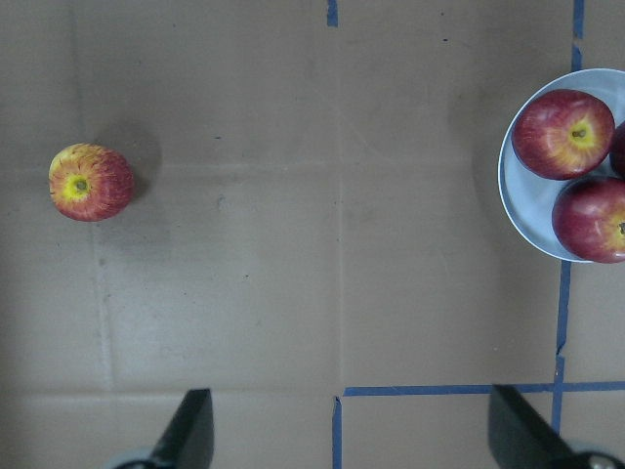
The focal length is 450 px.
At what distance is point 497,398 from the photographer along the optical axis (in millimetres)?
138

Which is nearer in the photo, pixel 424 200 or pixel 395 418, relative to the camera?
pixel 424 200

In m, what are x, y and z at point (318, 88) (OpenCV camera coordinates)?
(0.000, -0.139, 0.440)

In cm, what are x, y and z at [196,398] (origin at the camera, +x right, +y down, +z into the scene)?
(-3.7, 5.1, 13.8)

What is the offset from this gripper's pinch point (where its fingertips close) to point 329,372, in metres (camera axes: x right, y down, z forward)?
(0.001, 0.090, 0.321)

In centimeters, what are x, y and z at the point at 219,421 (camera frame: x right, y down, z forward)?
(-10.7, 20.6, 48.8)

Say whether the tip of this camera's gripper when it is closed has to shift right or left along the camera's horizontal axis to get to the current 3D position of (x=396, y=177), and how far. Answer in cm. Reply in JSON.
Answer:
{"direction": "right", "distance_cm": 6.8}

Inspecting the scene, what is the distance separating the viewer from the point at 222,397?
19.08 inches

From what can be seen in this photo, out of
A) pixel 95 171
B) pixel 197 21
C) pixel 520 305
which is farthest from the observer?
pixel 520 305

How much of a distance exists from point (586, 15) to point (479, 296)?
0.29 m

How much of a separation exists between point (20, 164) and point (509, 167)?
1.594ft

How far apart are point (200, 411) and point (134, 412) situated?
16.49 inches

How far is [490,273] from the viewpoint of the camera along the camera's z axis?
0.47 metres

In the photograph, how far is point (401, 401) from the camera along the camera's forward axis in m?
0.48

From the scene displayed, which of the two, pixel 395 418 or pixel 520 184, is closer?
pixel 520 184

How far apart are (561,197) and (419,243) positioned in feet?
0.46

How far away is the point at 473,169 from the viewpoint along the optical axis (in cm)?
45.0

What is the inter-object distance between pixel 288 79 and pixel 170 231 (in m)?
0.19

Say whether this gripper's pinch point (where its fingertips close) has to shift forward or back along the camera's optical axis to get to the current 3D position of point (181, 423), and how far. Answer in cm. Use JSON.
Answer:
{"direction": "back", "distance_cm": 3.8}

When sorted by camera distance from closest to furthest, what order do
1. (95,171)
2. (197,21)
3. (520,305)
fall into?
(95,171), (197,21), (520,305)

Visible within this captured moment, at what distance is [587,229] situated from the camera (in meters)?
0.40

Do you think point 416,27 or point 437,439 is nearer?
point 416,27

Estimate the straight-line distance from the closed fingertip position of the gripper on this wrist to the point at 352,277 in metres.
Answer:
0.31

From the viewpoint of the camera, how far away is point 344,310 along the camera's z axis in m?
0.47

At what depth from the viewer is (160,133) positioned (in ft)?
1.46

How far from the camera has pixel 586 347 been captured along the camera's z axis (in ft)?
1.56

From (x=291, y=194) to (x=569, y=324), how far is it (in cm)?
32.1
